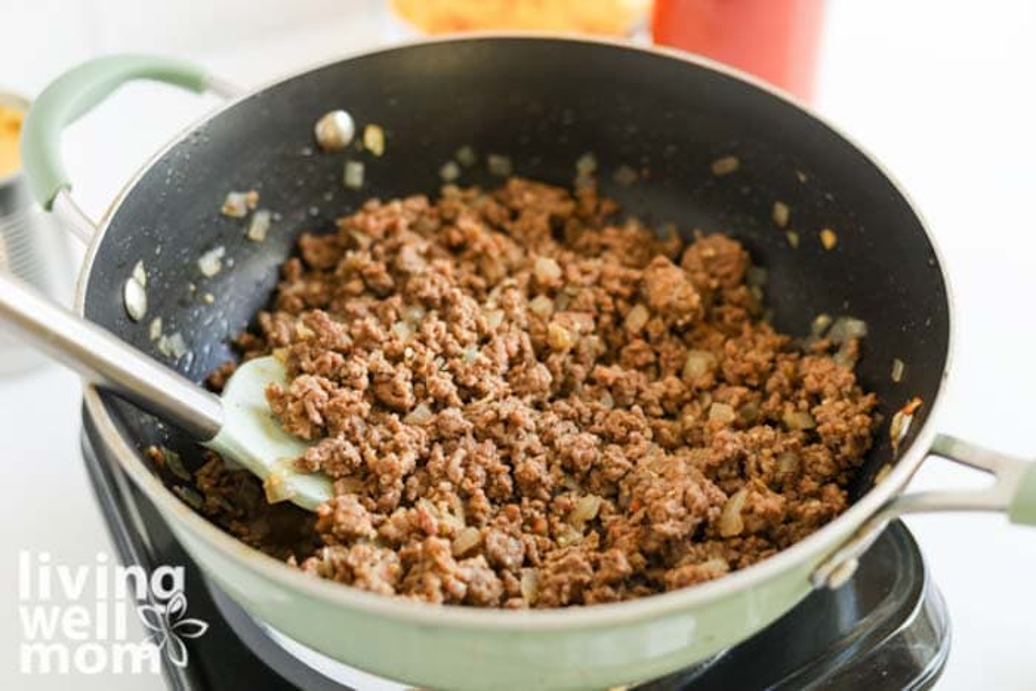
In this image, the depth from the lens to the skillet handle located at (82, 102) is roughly 68cm.
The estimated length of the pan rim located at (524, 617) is 25cm.
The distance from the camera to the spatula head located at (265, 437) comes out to 66cm.
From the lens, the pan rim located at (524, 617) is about 52cm away.
